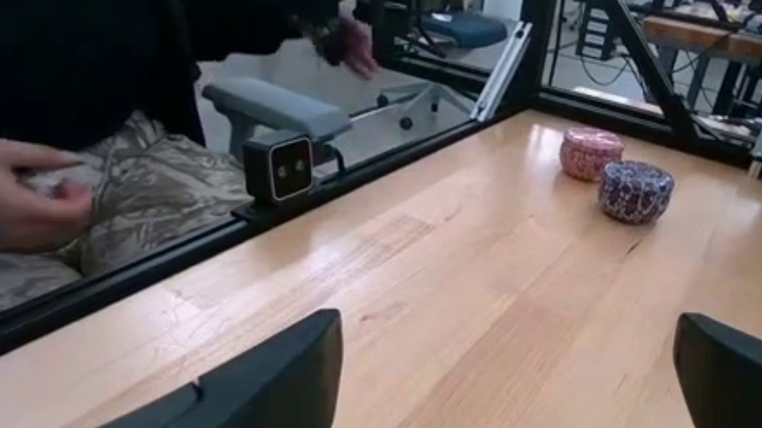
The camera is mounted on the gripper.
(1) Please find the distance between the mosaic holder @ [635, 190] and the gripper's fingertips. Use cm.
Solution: 39.2 cm.
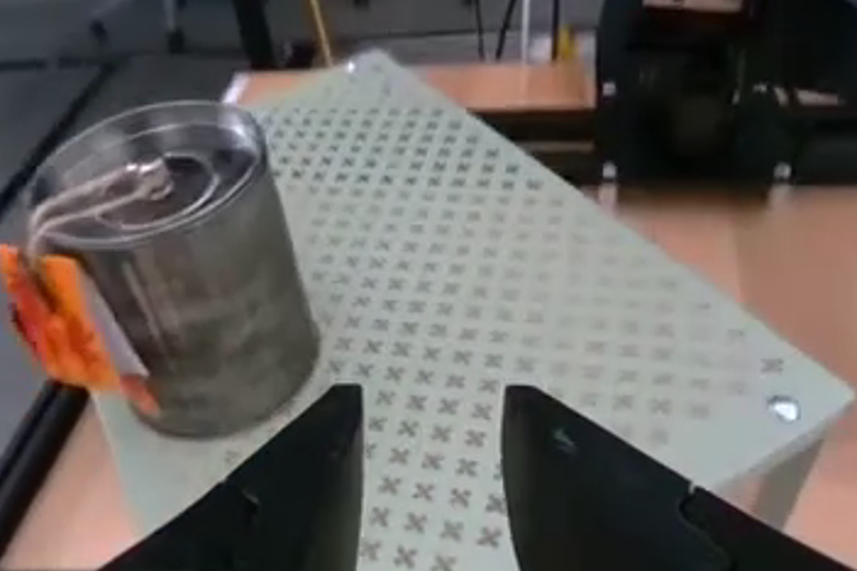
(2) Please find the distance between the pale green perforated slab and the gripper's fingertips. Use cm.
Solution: 19.9 cm.
